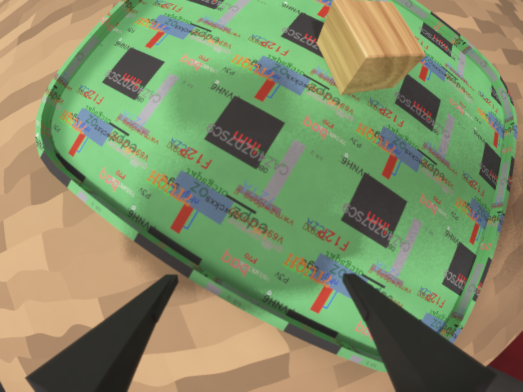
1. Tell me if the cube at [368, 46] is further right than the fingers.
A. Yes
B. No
A
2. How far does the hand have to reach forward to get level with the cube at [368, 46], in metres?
0.014 metres
